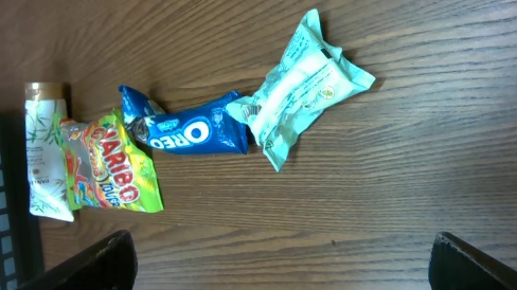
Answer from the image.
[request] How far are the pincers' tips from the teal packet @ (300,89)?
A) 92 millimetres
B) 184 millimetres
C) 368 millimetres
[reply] B)
